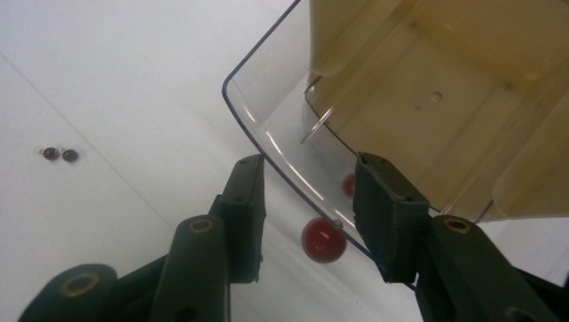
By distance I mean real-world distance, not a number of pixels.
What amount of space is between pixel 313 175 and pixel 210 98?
119 millimetres

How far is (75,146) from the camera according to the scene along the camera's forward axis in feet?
0.87

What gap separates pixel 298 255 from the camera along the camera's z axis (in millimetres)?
233

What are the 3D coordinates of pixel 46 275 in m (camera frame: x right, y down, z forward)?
(-0.194, 0.094, 0.236)

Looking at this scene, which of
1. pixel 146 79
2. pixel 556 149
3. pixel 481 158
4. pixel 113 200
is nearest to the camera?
pixel 556 149

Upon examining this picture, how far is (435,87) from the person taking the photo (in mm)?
246

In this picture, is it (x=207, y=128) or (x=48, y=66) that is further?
(x=48, y=66)

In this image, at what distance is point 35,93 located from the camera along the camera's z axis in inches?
11.02

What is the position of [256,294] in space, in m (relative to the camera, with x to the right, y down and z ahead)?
(-0.021, 0.104, 0.227)

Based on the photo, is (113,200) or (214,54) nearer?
(113,200)

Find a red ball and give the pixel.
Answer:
(322, 240)

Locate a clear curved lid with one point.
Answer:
[269, 134]

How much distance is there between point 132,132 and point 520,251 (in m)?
0.34

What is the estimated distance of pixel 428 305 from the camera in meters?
0.07

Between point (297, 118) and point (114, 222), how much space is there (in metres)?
0.18

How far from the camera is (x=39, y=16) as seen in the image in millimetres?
303

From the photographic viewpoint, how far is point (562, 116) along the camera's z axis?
14.5 cm

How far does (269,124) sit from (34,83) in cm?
23.5

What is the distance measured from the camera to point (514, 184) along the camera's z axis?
0.444 feet
